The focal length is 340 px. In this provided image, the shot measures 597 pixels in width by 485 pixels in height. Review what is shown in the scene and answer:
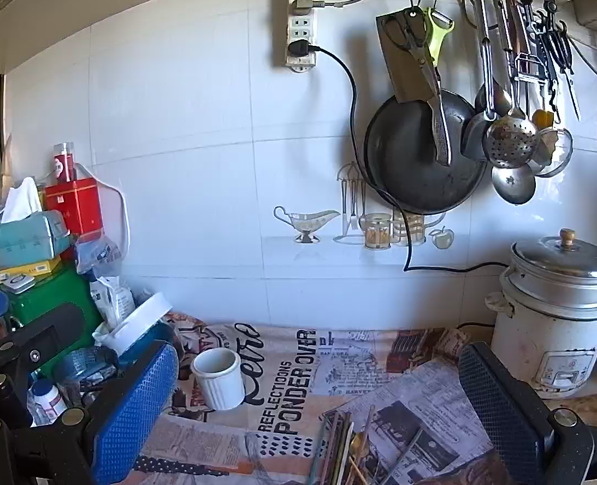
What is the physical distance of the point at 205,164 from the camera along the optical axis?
68.7 cm

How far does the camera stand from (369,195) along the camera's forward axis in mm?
655

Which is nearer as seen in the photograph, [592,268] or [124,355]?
[592,268]

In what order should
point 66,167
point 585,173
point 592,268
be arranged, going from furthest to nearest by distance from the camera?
point 66,167 → point 585,173 → point 592,268

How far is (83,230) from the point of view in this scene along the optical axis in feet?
2.263

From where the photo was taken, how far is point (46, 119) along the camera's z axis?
28.10 inches

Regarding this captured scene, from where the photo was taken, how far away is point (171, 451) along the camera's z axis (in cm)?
46.3

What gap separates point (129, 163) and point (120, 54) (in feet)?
0.913

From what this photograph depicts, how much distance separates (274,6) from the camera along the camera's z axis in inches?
22.32

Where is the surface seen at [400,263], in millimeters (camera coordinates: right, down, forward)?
(214, 44, 684)

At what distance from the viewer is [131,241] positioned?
0.769 m

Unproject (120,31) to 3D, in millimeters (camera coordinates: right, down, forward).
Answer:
(-441, -514, 620)

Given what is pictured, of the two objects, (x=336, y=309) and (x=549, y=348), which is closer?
(x=549, y=348)

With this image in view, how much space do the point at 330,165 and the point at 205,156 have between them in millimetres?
264

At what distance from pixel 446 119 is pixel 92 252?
742 mm

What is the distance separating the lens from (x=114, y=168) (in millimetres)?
721

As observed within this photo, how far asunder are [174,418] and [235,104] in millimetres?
628

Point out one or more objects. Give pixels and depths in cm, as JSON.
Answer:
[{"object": "rice cooker", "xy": [557, 321], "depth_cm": 41.9}, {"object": "wall", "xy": [312, 154], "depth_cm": 64.9}]
